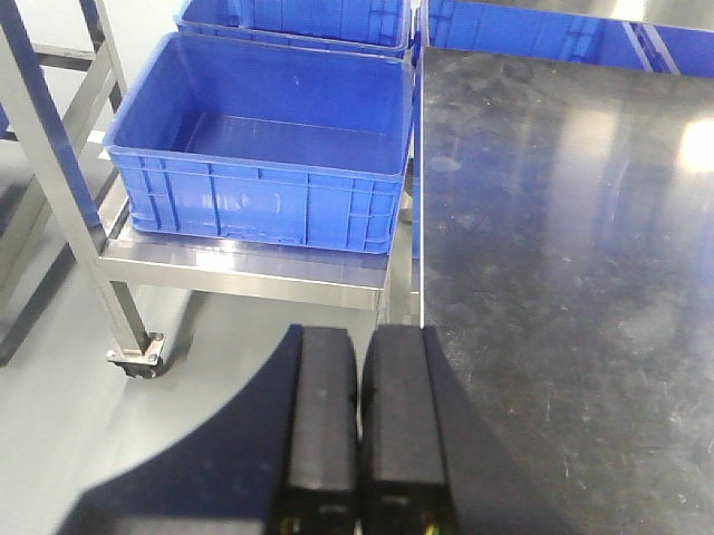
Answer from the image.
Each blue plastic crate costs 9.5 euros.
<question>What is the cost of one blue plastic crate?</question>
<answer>9.5 euros</answer>
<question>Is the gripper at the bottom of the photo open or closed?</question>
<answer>The gripper is closed or very nearly closed.</answer>
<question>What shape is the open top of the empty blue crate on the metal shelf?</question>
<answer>Rectangular</answer>
<question>Out of the spot at (438, 493) and the blue box near (263, 166), which is closer in?</question>
<answer>The spot at (438, 493)</answer>
<question>dist the spot at (108, 318) to the low cart near (223, 274)?</question>
<answer>About 0.257 meters</answer>
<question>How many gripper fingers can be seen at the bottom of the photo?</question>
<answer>Two gripper fingers can be seen.</answer>
